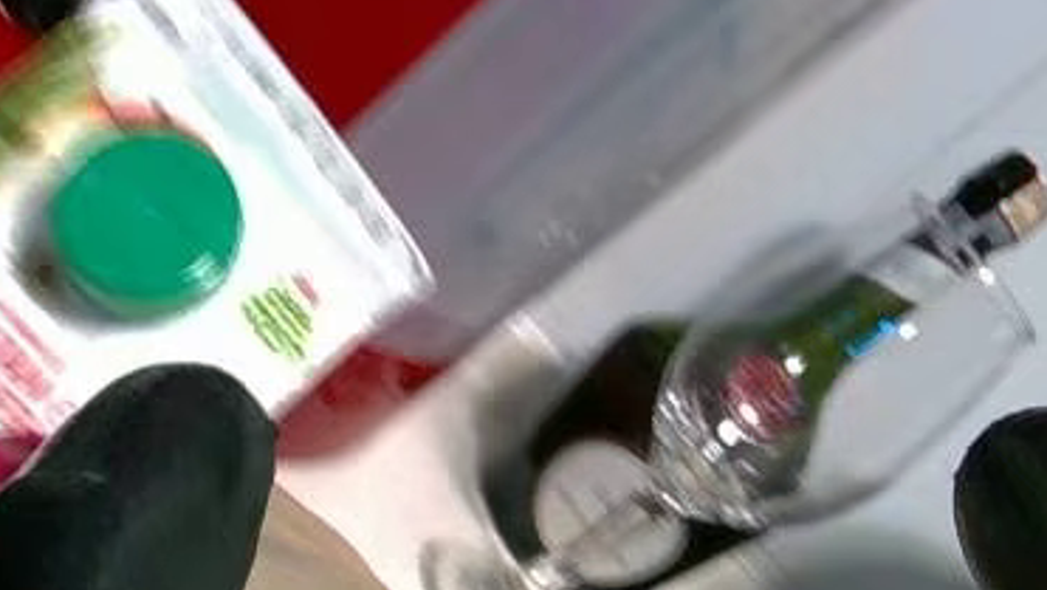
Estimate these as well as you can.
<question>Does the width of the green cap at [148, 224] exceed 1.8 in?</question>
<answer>No</answer>
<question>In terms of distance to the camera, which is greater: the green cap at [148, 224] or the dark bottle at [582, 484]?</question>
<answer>The dark bottle</answer>
